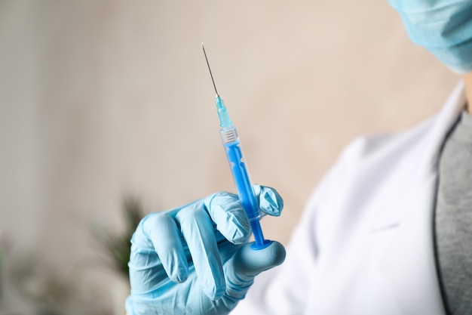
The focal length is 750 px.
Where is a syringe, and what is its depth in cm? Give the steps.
Location: (239, 168)
Edge pixels: (201, 43), (262, 247)
Apparent span = sqrt((262 - 201)**2 + (247 - 43)**2) = 213 px
True span ~ 14.5 cm
Depth = focal length * true span / apparent span = 750 * 14.5 / 213 = 51.1 cm
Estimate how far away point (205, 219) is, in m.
0.530
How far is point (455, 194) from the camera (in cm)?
64.2
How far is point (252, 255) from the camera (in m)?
0.510
